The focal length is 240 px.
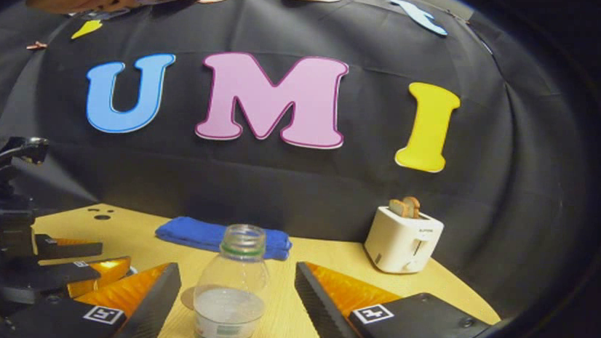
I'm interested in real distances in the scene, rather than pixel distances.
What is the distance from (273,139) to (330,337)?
0.585 m

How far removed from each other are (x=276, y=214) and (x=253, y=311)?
485 mm

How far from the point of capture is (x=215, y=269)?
0.595 ft

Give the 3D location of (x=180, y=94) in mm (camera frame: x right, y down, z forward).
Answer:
(-327, -257, 603)

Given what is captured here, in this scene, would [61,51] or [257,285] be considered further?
[61,51]

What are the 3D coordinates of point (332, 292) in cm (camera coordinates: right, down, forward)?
(2.0, 6.7, 10.4)

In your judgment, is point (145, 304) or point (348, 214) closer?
point (145, 304)

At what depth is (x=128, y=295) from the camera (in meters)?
0.074

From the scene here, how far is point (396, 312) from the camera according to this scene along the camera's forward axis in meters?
0.075

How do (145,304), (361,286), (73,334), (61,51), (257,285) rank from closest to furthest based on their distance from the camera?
(73,334), (145,304), (361,286), (257,285), (61,51)

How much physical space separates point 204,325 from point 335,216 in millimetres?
537

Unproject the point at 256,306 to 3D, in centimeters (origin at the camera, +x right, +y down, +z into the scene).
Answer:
(-3.1, 13.7, 17.8)

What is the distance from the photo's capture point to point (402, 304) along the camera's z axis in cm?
8.1

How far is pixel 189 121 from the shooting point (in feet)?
2.017

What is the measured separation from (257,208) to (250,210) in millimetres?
20

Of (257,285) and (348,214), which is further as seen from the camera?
(348,214)

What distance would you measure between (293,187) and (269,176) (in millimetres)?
72

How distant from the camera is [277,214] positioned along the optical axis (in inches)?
25.93

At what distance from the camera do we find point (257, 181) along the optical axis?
0.645 metres

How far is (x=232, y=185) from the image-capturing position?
644mm

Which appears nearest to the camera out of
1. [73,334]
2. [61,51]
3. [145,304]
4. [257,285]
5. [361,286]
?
[73,334]

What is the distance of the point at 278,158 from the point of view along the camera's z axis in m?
0.640

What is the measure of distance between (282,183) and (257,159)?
0.100 meters
